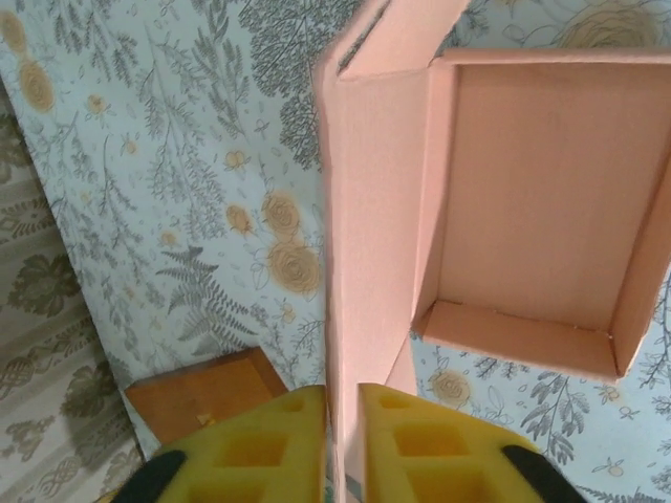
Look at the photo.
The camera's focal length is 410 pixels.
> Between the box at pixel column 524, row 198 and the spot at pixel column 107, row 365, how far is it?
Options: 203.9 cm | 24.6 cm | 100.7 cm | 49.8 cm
49.8 cm
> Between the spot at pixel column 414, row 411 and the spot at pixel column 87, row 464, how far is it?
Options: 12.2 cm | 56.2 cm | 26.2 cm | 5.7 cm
56.2 cm
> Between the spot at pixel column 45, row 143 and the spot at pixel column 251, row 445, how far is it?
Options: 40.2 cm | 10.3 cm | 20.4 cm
40.2 cm
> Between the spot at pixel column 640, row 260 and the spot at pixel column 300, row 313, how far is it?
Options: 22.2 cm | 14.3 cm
22.2 cm
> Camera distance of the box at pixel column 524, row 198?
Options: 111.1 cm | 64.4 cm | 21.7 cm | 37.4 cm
21.7 cm
